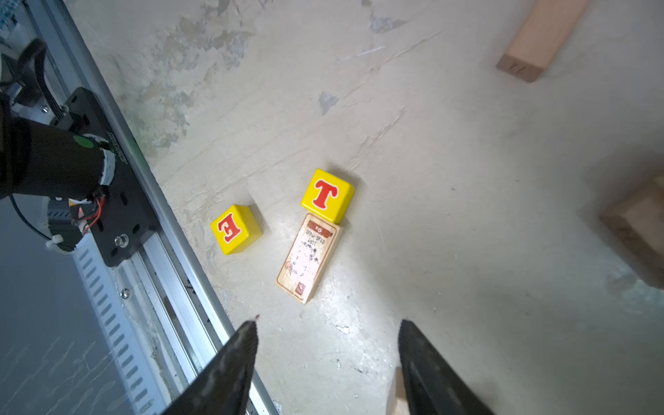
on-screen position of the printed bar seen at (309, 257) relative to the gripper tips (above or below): Above.
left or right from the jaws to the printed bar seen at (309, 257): Left.
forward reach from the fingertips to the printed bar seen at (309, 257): 3.0 inches.
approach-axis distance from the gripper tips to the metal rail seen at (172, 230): 5.3 inches.
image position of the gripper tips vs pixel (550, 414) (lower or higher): Higher.
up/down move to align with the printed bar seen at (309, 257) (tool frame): Down 0.9 inches.
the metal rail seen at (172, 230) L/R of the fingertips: Left.
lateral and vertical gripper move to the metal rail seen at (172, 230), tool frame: Left 5.9 inches, down 1.5 inches.
